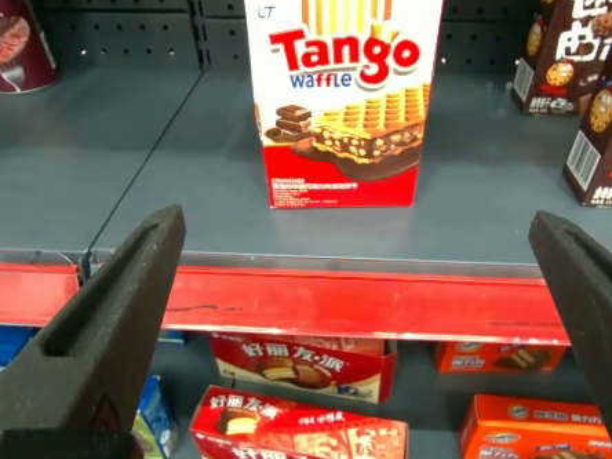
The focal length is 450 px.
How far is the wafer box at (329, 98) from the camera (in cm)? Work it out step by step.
True size ≈ 9.4 cm
Endpoints: (254, 98), (429, 98)
Size in pixels = 429 - 254 = 175 px
Depth = focal length * true size / size in pixels = 450 * 9.4 / 175 = 24.2 cm
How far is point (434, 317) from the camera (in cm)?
25.0
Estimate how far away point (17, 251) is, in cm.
26.0
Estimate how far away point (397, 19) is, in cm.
21.6
